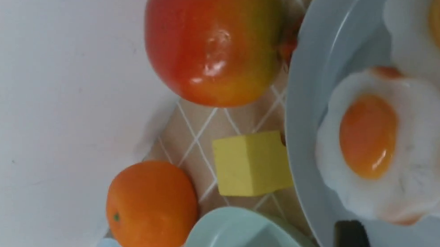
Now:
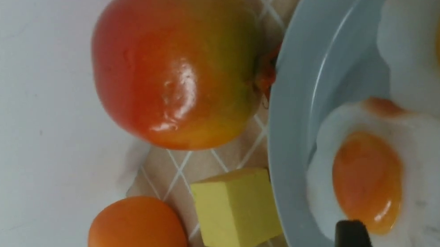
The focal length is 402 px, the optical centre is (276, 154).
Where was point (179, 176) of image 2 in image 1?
[195, 144]
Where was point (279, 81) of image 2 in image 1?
[300, 50]
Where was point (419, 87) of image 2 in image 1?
[415, 50]
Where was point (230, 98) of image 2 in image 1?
[258, 61]
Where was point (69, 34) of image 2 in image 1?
[122, 1]
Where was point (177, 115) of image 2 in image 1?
[215, 68]
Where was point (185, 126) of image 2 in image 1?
[220, 79]
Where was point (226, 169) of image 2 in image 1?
[242, 134]
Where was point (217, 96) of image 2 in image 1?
[248, 57]
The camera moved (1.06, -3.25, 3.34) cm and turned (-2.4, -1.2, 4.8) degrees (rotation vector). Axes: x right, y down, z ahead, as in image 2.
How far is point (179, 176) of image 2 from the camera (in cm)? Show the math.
Same point in image 1: (195, 144)
Lens distortion: small
Corrected for the turn = (195, 144) rotated by (2.4, 1.2, -4.8) degrees = (202, 134)
Parallax in y = 134 − 176 = -42 px
Pixels from centre = 134 − 154 = -20 px
Depth = (focal length × move down − pixels from centre × move ahead) / parallax = (402 × (-3.25) − (-20) × 3.34) / (-42) = (-1306.5 − (-66.8)) / (-42) = -1239.7 / (-42) = 29.5 cm
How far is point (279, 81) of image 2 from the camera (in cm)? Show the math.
Same point in image 1: (300, 50)
Lens distortion: small
Corrected for the turn = (300, 50) rotated by (2.4, 1.2, -4.8) degrees = (299, 30)
Parallax in y = 30 − 81 = -51 px
Pixels from centre = 30 − 154 = -124 px
Depth = (focal length × move down − pixels from centre × move ahead) / parallax = (402 × (-3.25) − (-124) × 3.34) / (-51) = (-1306.5 − (-414.16)) / (-51) = -892.34 / (-51) = 17.5 cm
